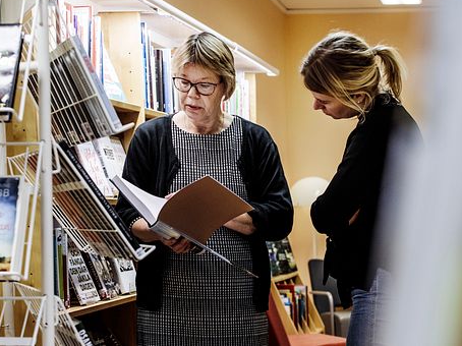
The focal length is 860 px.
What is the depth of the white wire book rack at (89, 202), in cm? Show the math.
Endpoints: (33, 152), (130, 260)
Real span ≈ 29.7 cm
Span in pixels = √((130 - 33)² + (260 - 152)²) = 145 px
Distance from the camera = focal length · real span / span in pixels = 860 · 29.7 / 145 = 176.2 cm
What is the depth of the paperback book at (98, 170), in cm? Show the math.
Endpoints: (82, 143), (110, 198)
Real span ≈ 21.1 cm
Span in pixels = √((110 - 82)² + (198 - 143)²) = 62 px
Distance from the camera = focal length · real span / span in pixels = 860 · 21.1 / 62 = 292.7 cm
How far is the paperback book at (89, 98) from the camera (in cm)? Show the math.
Endpoints: (63, 41), (110, 136)
Real span ≈ 21.4 cm
Span in pixels = √((110 - 63)² + (136 - 41)²) = 106 px
Distance from the camera = focal length · real span / span in pixels = 860 · 21.4 / 106 = 173.6 cm
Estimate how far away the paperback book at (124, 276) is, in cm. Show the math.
Endpoints: (119, 258), (130, 293)
Real span ≈ 12.7 cm
Span in pixels = √((130 - 119)² + (293 - 258)²) = 37 px
Distance from the camera = focal length · real span / span in pixels = 860 · 12.7 / 37 = 295.2 cm
